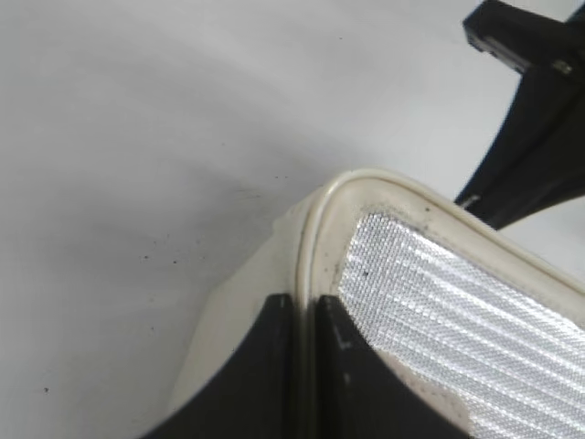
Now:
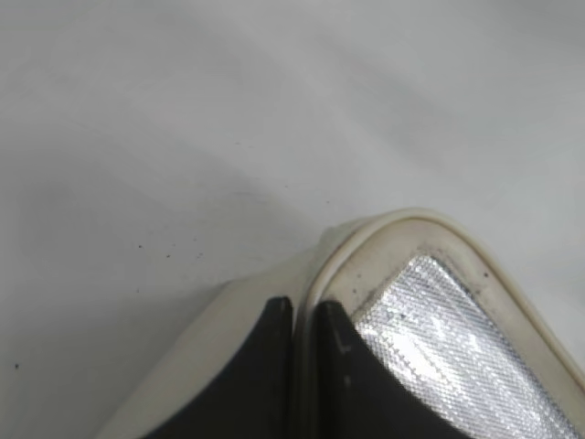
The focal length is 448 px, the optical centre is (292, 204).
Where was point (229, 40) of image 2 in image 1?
[188, 55]
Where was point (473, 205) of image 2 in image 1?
[445, 171]
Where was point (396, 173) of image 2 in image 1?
[366, 153]
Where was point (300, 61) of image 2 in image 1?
[258, 64]
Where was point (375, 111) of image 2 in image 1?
[337, 98]
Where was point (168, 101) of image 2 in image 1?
[139, 120]
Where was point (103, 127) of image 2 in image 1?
[82, 154]
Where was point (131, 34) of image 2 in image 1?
[94, 64]
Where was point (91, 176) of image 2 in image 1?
[78, 200]
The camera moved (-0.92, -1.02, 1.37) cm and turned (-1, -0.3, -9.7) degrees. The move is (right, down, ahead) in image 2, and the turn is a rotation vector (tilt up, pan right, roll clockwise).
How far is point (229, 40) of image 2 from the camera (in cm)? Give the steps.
In image 1: (188, 55)
Lens distortion: small
Corrected for the turn = (188, 55) rotated by (1, 0.3, 9.7) degrees = (217, 31)
Parallax in x = 217 - 229 = -12 px
Pixels from centre = 217 - 292 = -75 px
Depth = (focal length × move right - pixels from centre × move ahead) / parallax = (448 × (-0.92) - (-75) × 1.37) / (-12) = (-412.16 - (-102.75)) / (-12) = -309.41 / (-12) = 25.8 cm
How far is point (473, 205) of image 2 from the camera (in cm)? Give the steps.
In image 1: (445, 171)
Lens distortion: small
Corrected for the turn = (445, 171) rotated by (1, 0.3, 9.7) degrees = (452, 190)
Parallax in x = 452 - 473 = -21 px
Pixels from centre = 452 - 292 = 160 px
Depth = (focal length × move right - pixels from centre × move ahead) / parallax = (448 × (-0.92) - 160 × 1.37) / (-21) = (-412.16 - 219.2) / (-21) = -631.36 / (-21) = 30.1 cm
